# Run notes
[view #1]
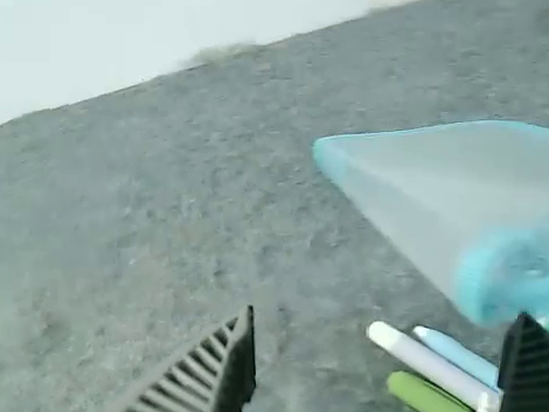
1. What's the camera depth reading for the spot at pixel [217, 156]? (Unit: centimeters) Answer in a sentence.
From the lens, the spot at pixel [217, 156] is about 42.3 centimeters away.
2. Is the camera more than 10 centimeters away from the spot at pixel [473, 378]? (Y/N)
Y.
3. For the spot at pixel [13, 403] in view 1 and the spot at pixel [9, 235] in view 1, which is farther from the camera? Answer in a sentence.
Of the spot at pixel [13, 403] in view 1 and the spot at pixel [9, 235] in view 1, the more distant from the viewpoint is the spot at pixel [9, 235] in view 1.
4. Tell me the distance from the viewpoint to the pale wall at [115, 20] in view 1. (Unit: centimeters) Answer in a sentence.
Measured from the camera, the pale wall at [115, 20] in view 1 is 47.6 centimeters away.
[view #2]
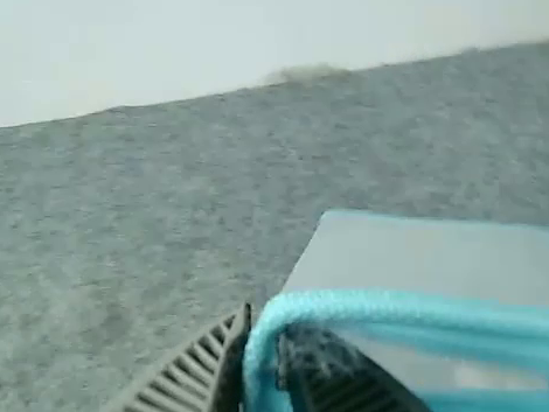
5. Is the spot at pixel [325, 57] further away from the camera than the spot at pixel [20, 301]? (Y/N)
Y.
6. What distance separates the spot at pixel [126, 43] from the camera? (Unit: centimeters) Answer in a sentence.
The estimated depth of the spot at pixel [126, 43] from the camera is 47.3 centimeters.
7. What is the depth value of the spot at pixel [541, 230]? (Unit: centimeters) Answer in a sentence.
The distance between the lens and the spot at pixel [541, 230] is 32.7 centimeters.
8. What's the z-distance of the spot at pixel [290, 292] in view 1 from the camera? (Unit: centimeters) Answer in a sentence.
The spot at pixel [290, 292] in view 1 appears at a camera distance of 31.3 centimeters.
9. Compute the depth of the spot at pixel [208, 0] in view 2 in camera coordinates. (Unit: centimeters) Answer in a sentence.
Measured from the camera, the spot at pixel [208, 0] in view 2 is 45.9 centimeters away.
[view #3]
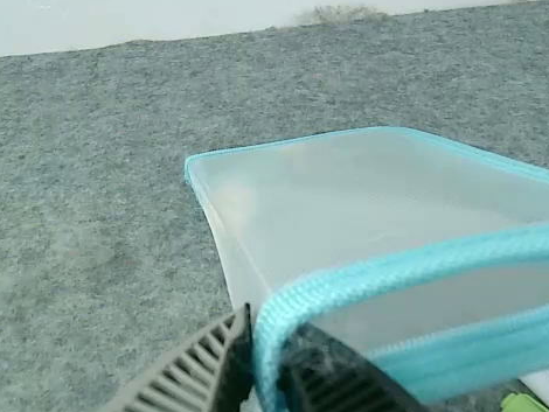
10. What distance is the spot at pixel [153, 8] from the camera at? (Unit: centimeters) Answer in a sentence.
Seen from the camera, the spot at pixel [153, 8] lies at a depth of 46.4 centimeters.
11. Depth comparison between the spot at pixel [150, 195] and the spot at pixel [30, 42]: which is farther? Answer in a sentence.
Of the spot at pixel [150, 195] and the spot at pixel [30, 42], the one sitting further away is the spot at pixel [30, 42].
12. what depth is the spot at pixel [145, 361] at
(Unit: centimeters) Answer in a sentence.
The spot at pixel [145, 361] has a depth from the camera of 25.2 centimeters.
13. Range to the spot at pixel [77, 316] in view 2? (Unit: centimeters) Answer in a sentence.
The z-distance from the camera to the spot at pixel [77, 316] in view 2 is 32.7 centimeters.
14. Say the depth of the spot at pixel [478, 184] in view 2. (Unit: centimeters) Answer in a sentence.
The spot at pixel [478, 184] in view 2 sits 37.1 centimeters from the camera.
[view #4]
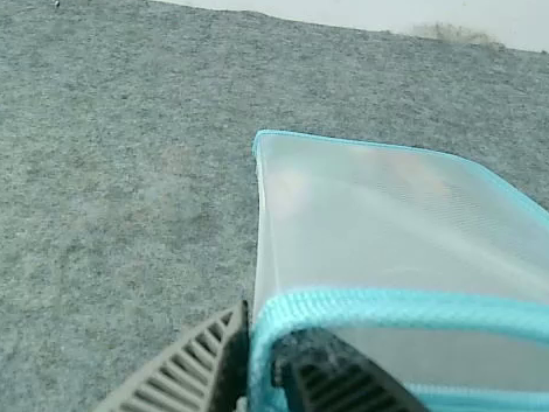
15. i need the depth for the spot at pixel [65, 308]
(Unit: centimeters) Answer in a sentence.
From where the picture was taken, the spot at pixel [65, 308] is about 25.6 centimeters away.
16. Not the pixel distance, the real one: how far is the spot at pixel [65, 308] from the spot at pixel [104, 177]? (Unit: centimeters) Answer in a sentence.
The real-world distance between the spot at pixel [65, 308] and the spot at pixel [104, 177] is approximately 9.5 centimeters.
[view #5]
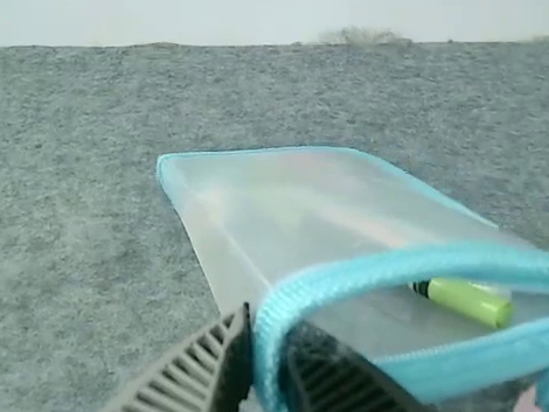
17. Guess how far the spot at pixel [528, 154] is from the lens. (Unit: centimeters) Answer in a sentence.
The camera is separated from the spot at pixel [528, 154] by 35.8 centimeters.
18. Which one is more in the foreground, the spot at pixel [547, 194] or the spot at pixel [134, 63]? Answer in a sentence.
Of the spot at pixel [547, 194] and the spot at pixel [134, 63], nearest the camera position is the spot at pixel [547, 194].
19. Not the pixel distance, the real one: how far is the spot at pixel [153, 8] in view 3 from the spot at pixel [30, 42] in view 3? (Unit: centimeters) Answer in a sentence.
A straight line from the spot at pixel [153, 8] in view 3 to the spot at pixel [30, 42] in view 3 would be 11.0 centimeters long.
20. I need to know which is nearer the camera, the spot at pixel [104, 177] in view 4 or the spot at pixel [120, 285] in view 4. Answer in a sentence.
In the comparison between the spot at pixel [104, 177] in view 4 and the spot at pixel [120, 285] in view 4, the closer to the camera is the spot at pixel [120, 285] in view 4.
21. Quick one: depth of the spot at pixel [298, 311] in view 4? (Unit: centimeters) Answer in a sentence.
The distance between the lens and the spot at pixel [298, 311] in view 4 is 10.7 centimeters.
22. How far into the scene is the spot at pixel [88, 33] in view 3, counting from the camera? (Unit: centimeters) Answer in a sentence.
The depth of the spot at pixel [88, 33] in view 3 is 47.4 centimeters.
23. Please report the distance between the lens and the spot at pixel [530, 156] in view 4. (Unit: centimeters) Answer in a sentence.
The scene depth at the spot at pixel [530, 156] in view 4 is 35.7 centimeters.
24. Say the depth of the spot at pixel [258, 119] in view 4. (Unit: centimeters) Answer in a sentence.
The spot at pixel [258, 119] in view 4 sits 37.5 centimeters from the camera.
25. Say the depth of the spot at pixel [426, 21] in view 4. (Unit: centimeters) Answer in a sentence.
In camera coordinates, the spot at pixel [426, 21] in view 4 has a depth of 46.2 centimeters.
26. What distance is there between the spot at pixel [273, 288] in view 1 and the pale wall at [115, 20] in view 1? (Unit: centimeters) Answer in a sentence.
A string stretched from the spot at pixel [273, 288] in view 1 to the pale wall at [115, 20] in view 1 would measure 29.6 centimeters.
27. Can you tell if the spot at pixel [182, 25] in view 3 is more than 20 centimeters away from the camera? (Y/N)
Y.
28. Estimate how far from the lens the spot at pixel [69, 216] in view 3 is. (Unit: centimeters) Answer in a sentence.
Along the camera's viewing axis, the spot at pixel [69, 216] in view 3 is 33.4 centimeters out.
